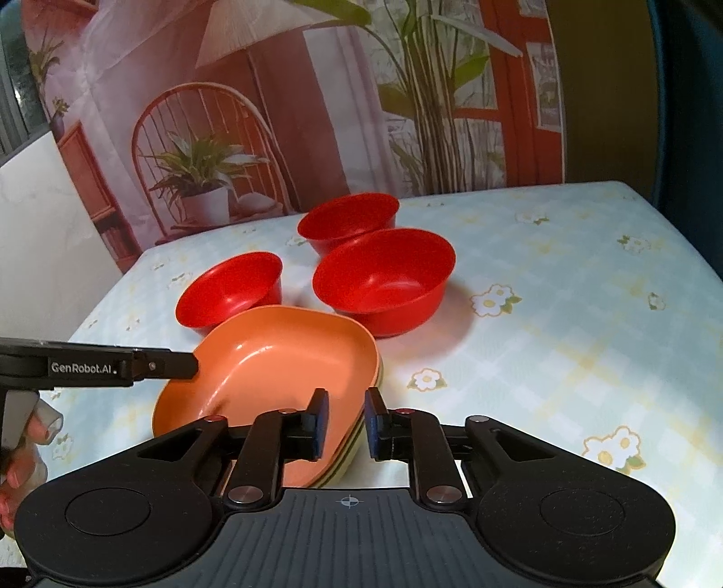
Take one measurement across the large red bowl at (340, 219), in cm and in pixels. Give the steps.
True span ≈ 11.5 cm
Opposite edges: (304, 238), (396, 199)
Apparent span = √((396 − 304)² + (238 − 199)²) = 100 px
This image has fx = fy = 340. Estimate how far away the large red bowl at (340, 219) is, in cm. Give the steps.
Distance from the camera = focal length × true span ÷ apparent span = 340 × 11.5 ÷ 100 = 39.1 cm
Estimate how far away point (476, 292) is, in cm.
28.6
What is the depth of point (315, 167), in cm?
58.5
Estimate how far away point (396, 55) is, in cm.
40.4
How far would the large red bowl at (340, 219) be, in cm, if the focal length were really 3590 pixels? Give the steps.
Distance from the camera = focal length × true span ÷ apparent span = 3590 × 11.5 ÷ 100 = 412.9 cm
